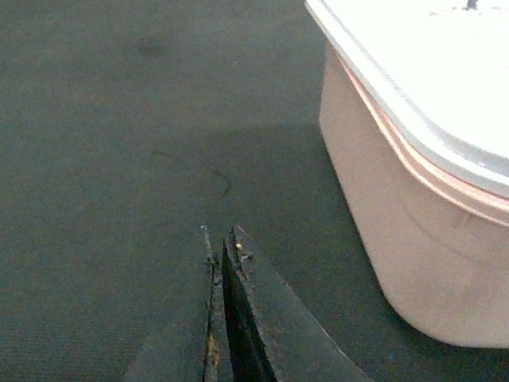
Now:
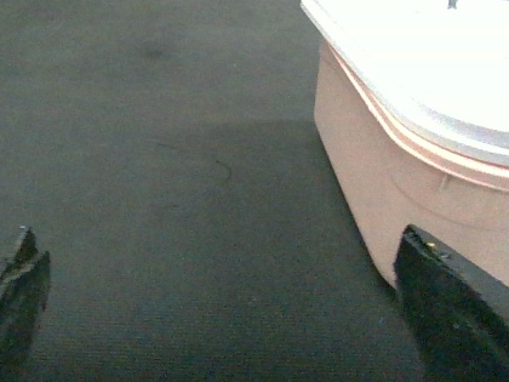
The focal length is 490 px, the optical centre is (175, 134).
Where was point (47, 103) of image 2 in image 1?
[38, 106]
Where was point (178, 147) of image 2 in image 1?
[175, 155]
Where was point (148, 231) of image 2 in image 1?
[140, 251]
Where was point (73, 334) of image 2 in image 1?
[56, 371]
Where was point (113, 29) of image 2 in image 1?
[109, 23]
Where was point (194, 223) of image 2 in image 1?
[189, 243]
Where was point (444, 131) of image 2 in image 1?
[466, 163]
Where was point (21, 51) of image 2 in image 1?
[13, 48]
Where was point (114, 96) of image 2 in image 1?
[108, 98]
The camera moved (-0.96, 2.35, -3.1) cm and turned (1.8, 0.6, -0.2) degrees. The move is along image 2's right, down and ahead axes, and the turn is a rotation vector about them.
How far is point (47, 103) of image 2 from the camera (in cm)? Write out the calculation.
In image 1: (38, 106)
Lens distortion: small
With the camera's turn undone = (38, 106) rotated by (-1.8, -0.6, 0.2) degrees = (33, 121)
Shift in y = 121 - 103 = 18 px
Pixels from centre = 121 - 134 = -13 px
Depth = (focal length * move down - pixels from centre * move ahead) / shift = (490 * 2.35 - (-13) * (-3.1)) / 18 = (1151.5 - 40.3) / 18 = 1111.2 / 18 = 61.7 cm
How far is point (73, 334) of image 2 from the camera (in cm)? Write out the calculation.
In image 1: (56, 371)
Lens distortion: small
With the camera's turn undone = (56, 371) rotated by (-1.8, -0.6, 0.2) degrees = (48, 391)
Shift in y = 391 - 334 = 57 px
Pixels from centre = 391 - 134 = 257 px
Depth = (focal length * move down - pixels from centre * move ahead) / shift = (490 * 2.35 - 257 * (-3.1)) / 57 = (1151.5 - (-796.7)) / 57 = 1948.2 / 57 = 34.2 cm
